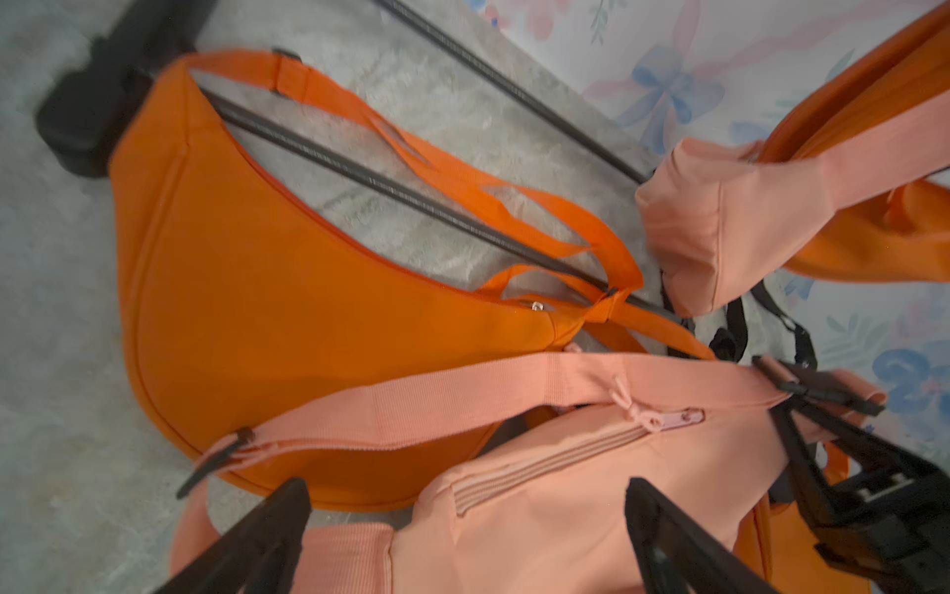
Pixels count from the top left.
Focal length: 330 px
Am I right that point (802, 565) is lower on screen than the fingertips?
Yes.
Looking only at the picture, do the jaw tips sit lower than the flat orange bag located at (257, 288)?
Yes.
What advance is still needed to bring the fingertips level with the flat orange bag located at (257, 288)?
Approximately 11.8 cm.
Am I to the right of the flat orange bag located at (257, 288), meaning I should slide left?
Yes.
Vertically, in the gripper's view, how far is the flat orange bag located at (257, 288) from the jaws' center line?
Up: 0.6 cm.
